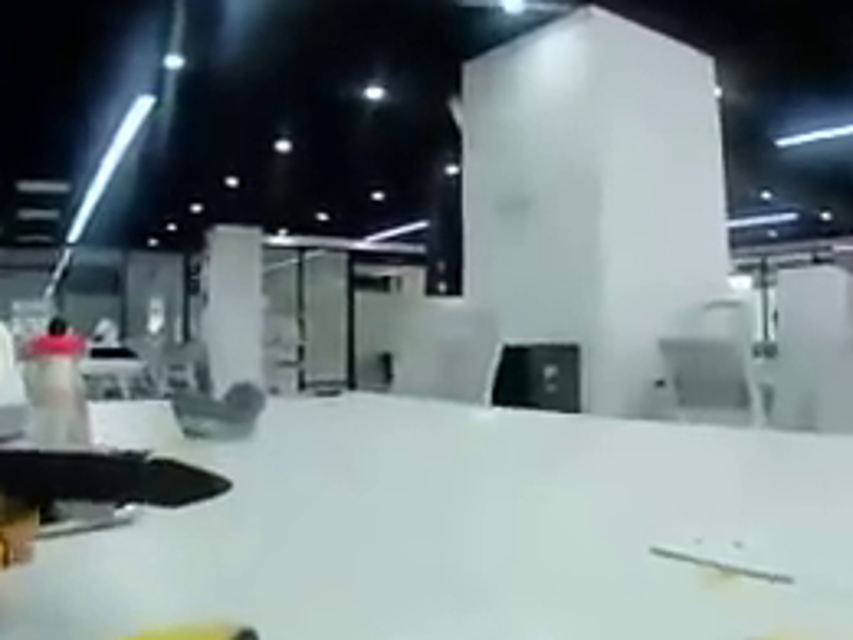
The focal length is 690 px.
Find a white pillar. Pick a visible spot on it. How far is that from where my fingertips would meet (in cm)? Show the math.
Where the fingertips would meet: at (541, 598), depth ≈ 12.8 cm
White pillar: at (595, 201), depth ≈ 309.4 cm
Forward = object depth - fingertip depth = 309.4 - 12.8 = 296.6 cm
Right of the fingertips ≈ 49.5 cm
Down from the fingertips ≈ -58.0 cm
Total distance = √(forward² + right² + down²) = √(296.6² + 49.5² + (-58.0)²) = 306.2 cm
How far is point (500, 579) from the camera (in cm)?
40.6
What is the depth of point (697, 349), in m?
2.76
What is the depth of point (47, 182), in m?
4.73
